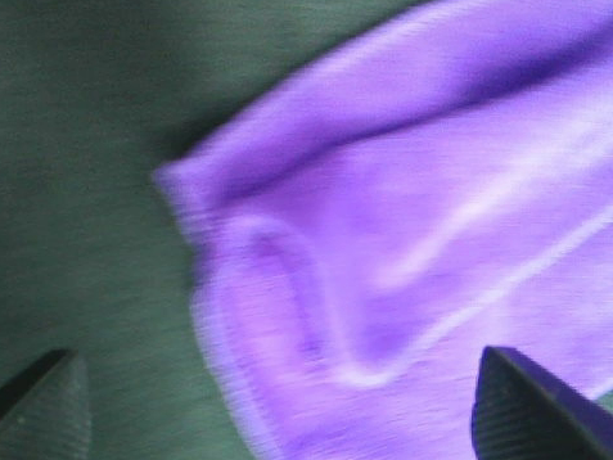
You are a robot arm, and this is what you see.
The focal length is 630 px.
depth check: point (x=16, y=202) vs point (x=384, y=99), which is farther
point (x=384, y=99)

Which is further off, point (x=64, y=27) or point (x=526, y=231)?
point (x=526, y=231)

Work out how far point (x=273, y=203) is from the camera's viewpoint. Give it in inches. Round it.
approx. 7 inches

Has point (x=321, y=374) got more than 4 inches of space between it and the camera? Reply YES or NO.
YES

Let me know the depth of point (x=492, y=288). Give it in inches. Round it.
approx. 9 inches

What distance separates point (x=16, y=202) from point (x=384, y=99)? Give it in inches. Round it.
approx. 4 inches

